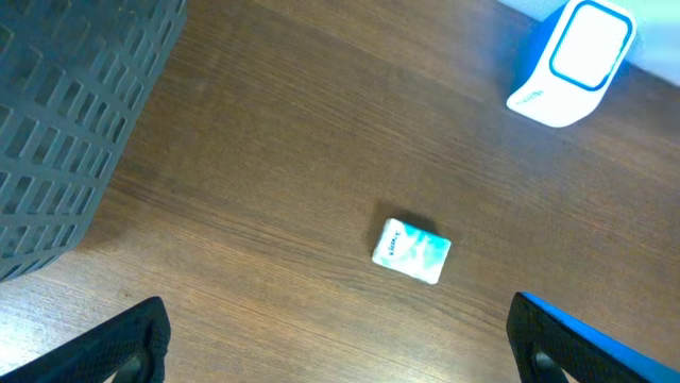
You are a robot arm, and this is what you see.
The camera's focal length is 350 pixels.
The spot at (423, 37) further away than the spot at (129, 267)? yep
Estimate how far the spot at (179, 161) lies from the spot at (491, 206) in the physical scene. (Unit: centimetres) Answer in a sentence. The Euclidean distance from the spot at (491, 206) to the spot at (179, 161) measures 38.0 centimeters.
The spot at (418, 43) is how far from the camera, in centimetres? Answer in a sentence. The spot at (418, 43) is at a depth of 44.8 centimeters.
